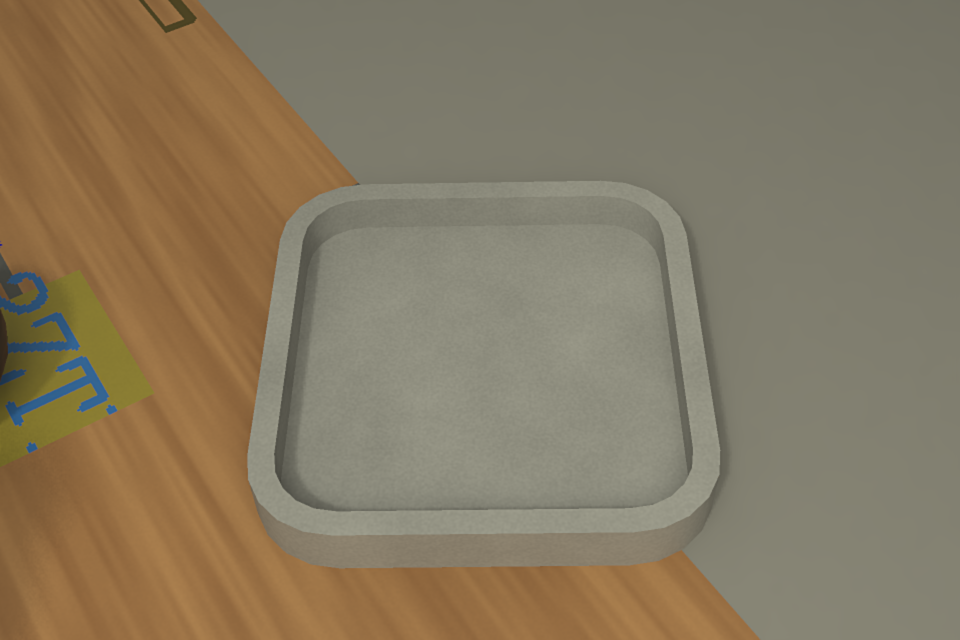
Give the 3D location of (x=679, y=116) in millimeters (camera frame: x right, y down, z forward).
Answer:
(55, -56, 341)

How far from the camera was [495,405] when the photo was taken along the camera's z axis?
272 millimetres

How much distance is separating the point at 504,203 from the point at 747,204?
0.065 metres

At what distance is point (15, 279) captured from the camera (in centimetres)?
30.5

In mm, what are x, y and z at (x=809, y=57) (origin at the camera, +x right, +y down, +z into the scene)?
(96, -76, 357)

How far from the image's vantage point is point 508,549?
0.800ft

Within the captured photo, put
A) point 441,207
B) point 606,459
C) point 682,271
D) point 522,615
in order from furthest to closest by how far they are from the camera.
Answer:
point 441,207, point 682,271, point 606,459, point 522,615

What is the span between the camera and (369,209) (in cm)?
30.5

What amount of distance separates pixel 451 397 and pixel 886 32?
187mm

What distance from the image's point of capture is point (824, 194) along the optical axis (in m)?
0.319

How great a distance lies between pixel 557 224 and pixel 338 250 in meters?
0.055

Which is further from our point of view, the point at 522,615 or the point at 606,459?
the point at 606,459

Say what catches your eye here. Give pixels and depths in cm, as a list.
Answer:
- tray (483, 379): 27.7 cm

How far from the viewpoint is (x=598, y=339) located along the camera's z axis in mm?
284

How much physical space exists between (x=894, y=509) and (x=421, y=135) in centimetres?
15.9

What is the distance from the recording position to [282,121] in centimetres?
34.3

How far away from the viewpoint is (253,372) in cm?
28.3

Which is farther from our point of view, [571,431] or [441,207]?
[441,207]
